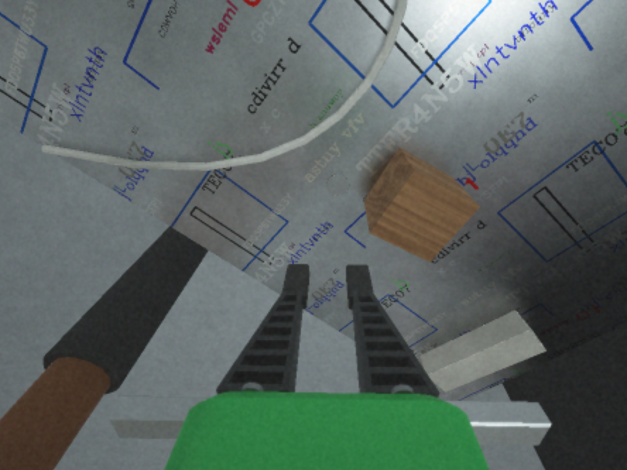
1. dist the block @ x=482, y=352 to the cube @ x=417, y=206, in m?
0.199 metres.
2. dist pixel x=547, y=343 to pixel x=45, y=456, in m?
0.511 metres.
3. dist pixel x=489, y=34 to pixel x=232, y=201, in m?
0.215 metres.
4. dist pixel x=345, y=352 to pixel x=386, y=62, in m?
1.317 metres.
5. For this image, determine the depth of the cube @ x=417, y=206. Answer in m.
0.186 metres.
